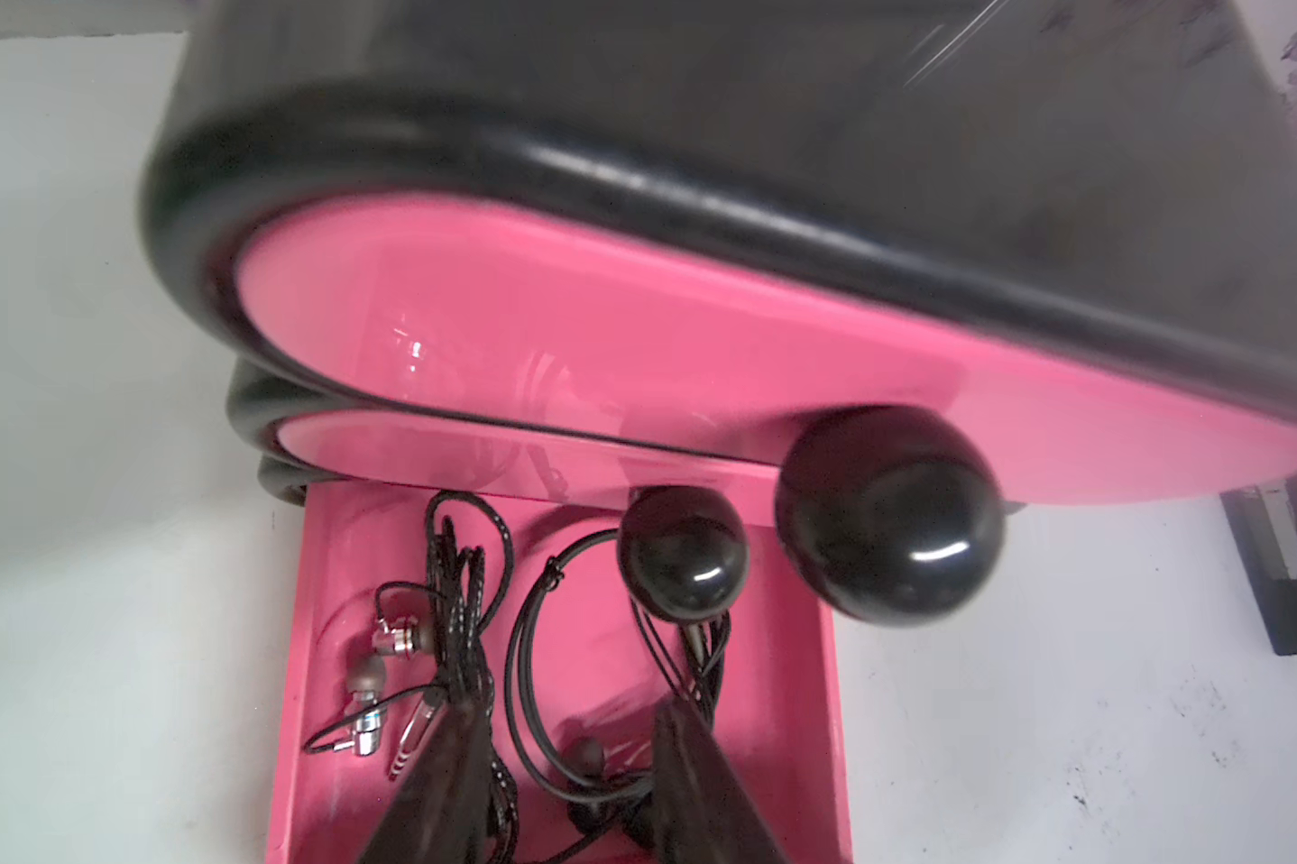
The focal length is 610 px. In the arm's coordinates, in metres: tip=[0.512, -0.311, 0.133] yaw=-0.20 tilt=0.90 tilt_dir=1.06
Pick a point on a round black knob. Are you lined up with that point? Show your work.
Round black knob: at (888, 496)
Going straight down, the gripper lands at: (443, 684)
Gap right in the image ≈ 0.027 m
Gap up in the image ≈ 0.028 m
Image right, in the arm's axes = (cos(yaw), sin(yaw)) = (cos(-0.20), sin(-0.20)) = (0.980, -0.199)
Image up, in the arm's axes = (-sin(yaw), cos(yaw)) = (0.199, 0.980)
Move = gap right × image right + gap up × image up = 0.027 × (0.980, -0.199) + 0.028 × (0.199, 0.980) = (0.032, 0.022) m
Target = tip + move = (0.512, -0.311) + (0.032, 0.022) = (0.544, -0.289) m
Distance to move = √(0.032² + 0.022²) = 0.039 m
Lined up (within 0.02 m)? 0.039 ≥ 0.02, so no
